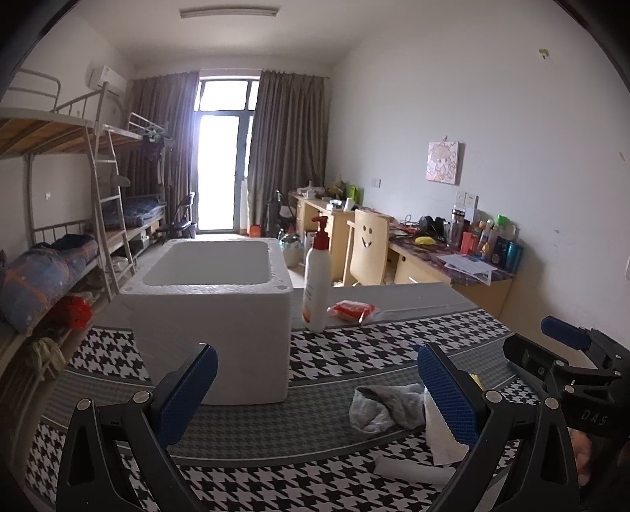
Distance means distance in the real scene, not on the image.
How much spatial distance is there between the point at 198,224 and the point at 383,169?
116.99 inches

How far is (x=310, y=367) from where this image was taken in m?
0.342

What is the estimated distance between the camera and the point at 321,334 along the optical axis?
422 millimetres

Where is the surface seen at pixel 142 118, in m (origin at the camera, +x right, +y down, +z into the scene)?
(-1.965, -1.750, 1.762)

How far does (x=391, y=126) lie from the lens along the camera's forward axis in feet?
6.195

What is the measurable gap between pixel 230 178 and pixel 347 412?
388.3cm

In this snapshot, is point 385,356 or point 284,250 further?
point 284,250

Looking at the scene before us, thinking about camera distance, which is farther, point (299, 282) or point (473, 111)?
point (299, 282)

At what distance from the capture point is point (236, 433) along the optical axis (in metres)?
0.222

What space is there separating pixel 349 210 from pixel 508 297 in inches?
55.08

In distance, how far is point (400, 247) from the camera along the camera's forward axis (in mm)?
1058

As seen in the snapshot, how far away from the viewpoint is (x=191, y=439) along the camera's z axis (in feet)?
0.653

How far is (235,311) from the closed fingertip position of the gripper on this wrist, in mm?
104

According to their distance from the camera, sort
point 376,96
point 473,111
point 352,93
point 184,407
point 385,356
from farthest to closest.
1. point 352,93
2. point 376,96
3. point 473,111
4. point 385,356
5. point 184,407

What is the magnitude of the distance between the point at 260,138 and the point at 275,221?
1.360m

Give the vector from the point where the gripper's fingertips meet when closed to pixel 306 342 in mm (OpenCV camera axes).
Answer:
(-17, 80, 268)

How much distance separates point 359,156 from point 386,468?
2.861 metres

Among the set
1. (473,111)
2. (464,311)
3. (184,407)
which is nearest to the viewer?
(184,407)

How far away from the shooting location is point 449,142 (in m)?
1.268

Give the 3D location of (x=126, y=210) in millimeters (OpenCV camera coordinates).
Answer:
(-2496, -838, 2382)

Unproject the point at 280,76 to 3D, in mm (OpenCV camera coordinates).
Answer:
(-581, -3120, 2846)

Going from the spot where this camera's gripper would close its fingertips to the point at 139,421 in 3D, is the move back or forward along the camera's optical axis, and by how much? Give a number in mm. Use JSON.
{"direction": "back", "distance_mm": 83}

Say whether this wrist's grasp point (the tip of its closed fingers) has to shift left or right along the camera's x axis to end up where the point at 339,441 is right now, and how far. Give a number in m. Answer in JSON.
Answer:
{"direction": "right", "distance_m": 0.026}

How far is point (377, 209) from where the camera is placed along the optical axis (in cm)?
227.2

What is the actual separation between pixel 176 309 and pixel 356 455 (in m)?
0.240

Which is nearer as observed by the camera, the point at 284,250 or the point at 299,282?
the point at 299,282

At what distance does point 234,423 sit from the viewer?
234 mm
